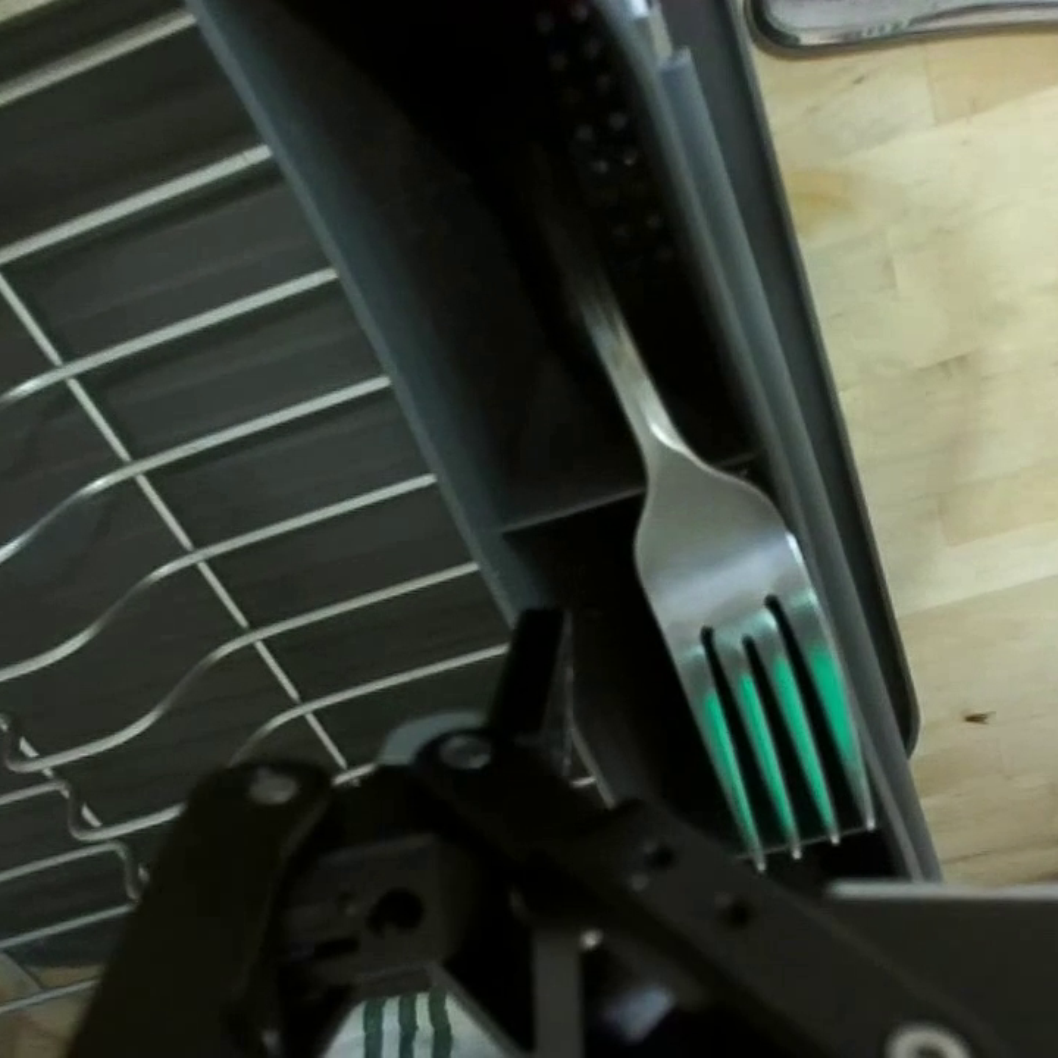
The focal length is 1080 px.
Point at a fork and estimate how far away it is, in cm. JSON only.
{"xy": [725, 575], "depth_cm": 18.0}
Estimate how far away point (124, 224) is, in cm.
26.1
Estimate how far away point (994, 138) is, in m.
0.299
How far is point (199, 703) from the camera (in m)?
0.337
